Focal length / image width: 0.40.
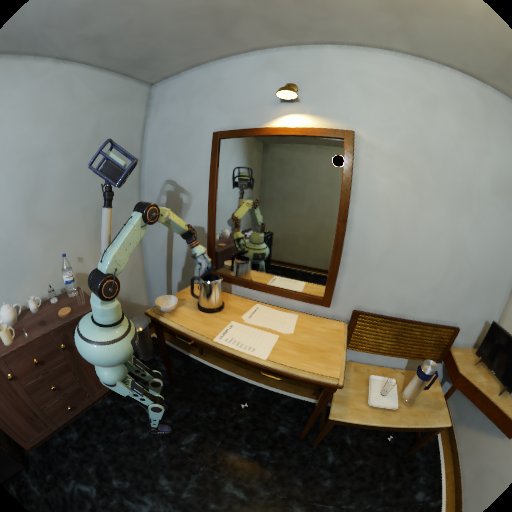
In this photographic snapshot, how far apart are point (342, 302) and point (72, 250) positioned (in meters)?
1.99

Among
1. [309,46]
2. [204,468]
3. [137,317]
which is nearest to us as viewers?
[204,468]

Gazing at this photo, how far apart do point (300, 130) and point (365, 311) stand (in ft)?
3.84

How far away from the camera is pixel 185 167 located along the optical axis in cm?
141.1

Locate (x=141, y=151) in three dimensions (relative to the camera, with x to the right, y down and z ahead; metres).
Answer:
(-1.067, -0.974, 1.545)

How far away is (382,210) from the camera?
38.56 inches

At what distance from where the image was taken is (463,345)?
86.6 cm

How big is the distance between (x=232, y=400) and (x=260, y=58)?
2541mm

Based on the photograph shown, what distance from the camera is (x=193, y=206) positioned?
4.811 feet

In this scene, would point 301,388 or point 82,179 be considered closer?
point 82,179

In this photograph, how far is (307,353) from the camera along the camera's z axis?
0.94 meters

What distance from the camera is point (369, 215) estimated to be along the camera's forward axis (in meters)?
1.02

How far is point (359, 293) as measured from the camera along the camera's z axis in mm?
1146

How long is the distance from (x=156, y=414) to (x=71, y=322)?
747mm

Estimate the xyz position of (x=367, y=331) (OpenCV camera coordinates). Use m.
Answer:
(0.734, 0.497, 1.159)

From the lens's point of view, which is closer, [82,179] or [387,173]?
[387,173]

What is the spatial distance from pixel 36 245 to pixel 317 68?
2191 millimetres

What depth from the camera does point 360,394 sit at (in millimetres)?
934

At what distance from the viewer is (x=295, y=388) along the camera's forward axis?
1485 mm

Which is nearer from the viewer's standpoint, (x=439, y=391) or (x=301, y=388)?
(x=439, y=391)

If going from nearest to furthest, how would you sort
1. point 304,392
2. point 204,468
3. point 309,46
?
1. point 204,468
2. point 309,46
3. point 304,392

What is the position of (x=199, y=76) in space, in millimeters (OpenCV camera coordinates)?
(-449, -1428, 1158)

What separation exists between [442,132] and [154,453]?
2644 mm
